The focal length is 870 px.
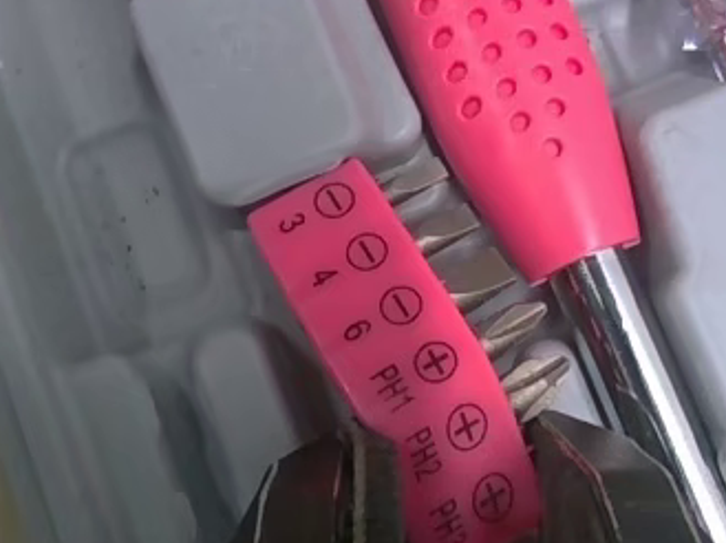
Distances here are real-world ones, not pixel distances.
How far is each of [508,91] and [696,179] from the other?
2.5 cm

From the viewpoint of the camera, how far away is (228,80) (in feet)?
0.349

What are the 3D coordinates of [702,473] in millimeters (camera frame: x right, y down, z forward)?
(40, 24, 98)

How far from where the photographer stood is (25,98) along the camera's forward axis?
0.397ft

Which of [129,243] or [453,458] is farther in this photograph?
[129,243]

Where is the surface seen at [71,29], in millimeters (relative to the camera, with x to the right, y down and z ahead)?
(-40, -33, 124)

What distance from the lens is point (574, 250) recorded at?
103 millimetres

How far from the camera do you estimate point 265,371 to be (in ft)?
0.336

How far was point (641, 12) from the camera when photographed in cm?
11.8

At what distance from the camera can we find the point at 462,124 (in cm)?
10.7

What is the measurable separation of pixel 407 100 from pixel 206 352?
3.9 centimetres

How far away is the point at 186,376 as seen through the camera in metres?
0.105

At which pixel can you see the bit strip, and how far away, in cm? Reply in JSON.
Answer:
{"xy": [380, 338], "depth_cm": 10.0}

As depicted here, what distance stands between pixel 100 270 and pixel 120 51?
31mm

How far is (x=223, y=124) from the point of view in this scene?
0.105 meters

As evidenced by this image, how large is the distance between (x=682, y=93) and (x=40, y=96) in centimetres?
8.4
